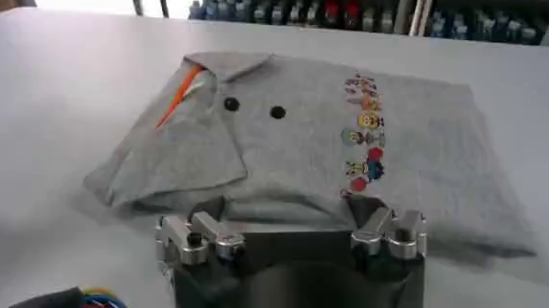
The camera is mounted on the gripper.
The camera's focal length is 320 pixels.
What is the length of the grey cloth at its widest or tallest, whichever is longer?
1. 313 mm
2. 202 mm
1. 313 mm

